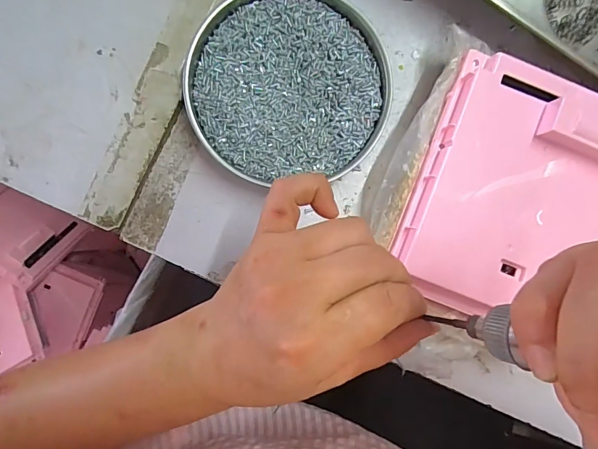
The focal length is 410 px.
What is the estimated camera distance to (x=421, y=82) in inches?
11.96

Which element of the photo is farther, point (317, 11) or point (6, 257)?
point (6, 257)

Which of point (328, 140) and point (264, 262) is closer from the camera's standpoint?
point (264, 262)

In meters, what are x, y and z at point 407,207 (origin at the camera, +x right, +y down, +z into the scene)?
(0.070, -0.011, 0.262)

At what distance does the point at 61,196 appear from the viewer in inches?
10.84

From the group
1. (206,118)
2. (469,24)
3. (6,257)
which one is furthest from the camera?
(6,257)

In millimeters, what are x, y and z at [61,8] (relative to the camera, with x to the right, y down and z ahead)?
(-163, -148, 275)

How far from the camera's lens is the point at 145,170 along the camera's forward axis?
28.0cm

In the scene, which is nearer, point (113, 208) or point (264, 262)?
point (264, 262)

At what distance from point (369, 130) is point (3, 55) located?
0.253 metres

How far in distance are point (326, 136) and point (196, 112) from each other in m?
0.091

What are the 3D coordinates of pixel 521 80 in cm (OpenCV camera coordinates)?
(13.9, -9.0, 25.7)

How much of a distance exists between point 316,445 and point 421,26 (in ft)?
0.990

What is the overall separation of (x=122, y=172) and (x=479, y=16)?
28.2 cm

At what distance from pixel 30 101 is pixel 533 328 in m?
0.314

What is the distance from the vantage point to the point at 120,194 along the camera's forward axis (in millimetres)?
276

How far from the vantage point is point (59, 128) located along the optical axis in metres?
0.272

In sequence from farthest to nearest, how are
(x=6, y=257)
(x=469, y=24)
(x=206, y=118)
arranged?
(x=6, y=257), (x=469, y=24), (x=206, y=118)

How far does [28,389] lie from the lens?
0.226 meters

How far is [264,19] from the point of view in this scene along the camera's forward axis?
0.913ft

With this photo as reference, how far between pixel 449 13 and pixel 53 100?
0.289 metres

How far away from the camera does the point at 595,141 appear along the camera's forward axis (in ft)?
0.803

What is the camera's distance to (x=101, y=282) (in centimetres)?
57.4
